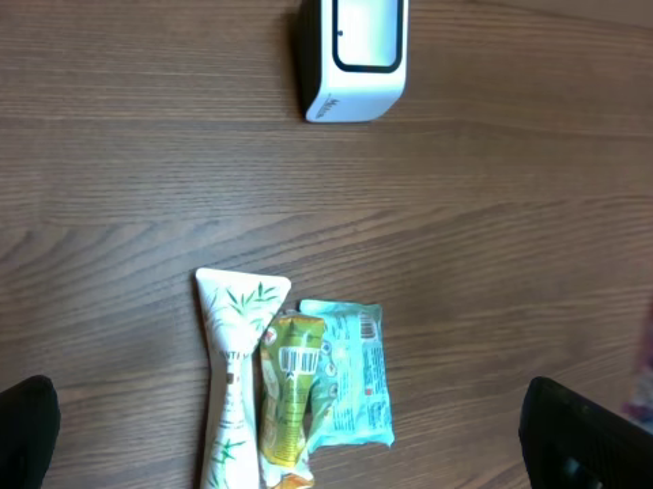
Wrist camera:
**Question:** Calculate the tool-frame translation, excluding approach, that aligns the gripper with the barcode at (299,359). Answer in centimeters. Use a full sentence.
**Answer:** To center the barcode at (299,359) on the tool axis, the gripper moves 1.4 cm to the right and 15.8 cm down.

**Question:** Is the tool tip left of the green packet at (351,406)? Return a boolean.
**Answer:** true

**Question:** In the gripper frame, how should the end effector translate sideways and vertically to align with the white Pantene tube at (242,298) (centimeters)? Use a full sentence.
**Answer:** To center the white Pantene tube at (242,298) on the tool axis, the gripper moves 3.2 cm to the left and 12.7 cm down.

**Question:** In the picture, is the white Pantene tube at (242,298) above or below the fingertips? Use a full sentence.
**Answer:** In the picture, the white Pantene tube at (242,298) is above the fingertips.

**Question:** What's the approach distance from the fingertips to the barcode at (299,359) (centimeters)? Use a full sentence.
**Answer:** Along where the gripper points, the separation between its tips and the barcode at (299,359) is 19.8 cm.

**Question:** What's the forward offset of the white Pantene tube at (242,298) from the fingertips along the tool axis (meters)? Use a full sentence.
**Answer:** The white Pantene tube at (242,298) lies ahead of the gripper tips, along the gripper axis, by 0.238 m.

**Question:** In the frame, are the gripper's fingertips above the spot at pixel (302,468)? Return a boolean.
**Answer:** True.

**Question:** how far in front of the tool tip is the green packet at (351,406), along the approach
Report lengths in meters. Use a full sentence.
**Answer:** The forward offset of the green packet at (351,406) from the gripper's fingertips along the gripper's pointing direction is 0.203 m.

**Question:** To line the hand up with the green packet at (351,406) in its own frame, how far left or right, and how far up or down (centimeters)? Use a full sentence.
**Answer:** To line the gripper up with the green packet at (351,406) in its own frame, it should move 5.9 cm to the right and 21.2 cm down.

